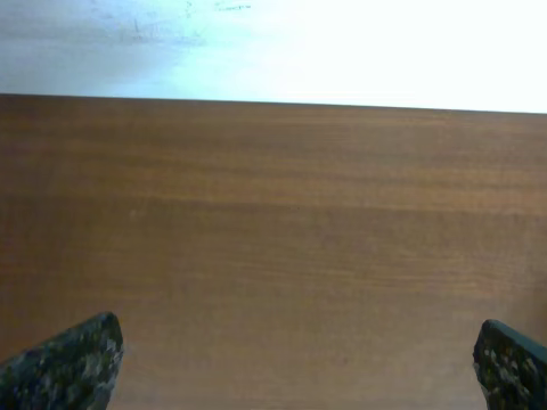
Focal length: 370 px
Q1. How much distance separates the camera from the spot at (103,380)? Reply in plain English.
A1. Its depth is about 8.9 centimeters.

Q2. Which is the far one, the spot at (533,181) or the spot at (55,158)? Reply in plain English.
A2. The spot at (55,158) is farther.

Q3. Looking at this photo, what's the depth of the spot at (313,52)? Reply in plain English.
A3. Looks like 42.1 centimeters.

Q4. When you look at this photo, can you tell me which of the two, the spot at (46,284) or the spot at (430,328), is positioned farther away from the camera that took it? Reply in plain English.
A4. The spot at (46,284).

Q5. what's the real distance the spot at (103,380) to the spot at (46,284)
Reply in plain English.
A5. Looks like 47.2 centimeters.

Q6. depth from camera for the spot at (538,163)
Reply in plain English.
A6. 46.5 centimeters, roughly.

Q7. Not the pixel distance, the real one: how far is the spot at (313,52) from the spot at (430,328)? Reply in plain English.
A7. The distance is about 35.0 centimeters.

